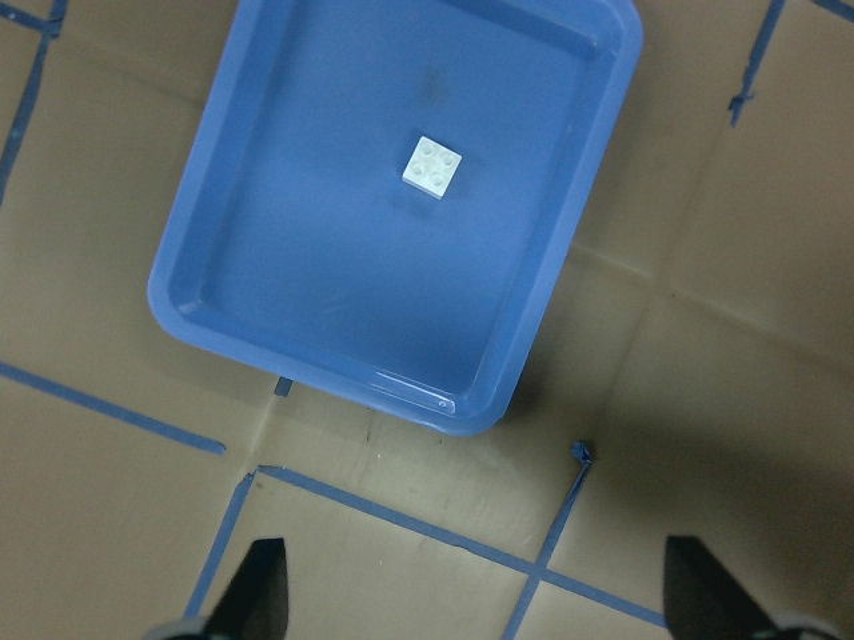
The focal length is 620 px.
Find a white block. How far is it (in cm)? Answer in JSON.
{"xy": [431, 167], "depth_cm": 43.1}
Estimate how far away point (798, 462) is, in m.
0.48
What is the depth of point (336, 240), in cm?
43.9
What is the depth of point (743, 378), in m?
0.47
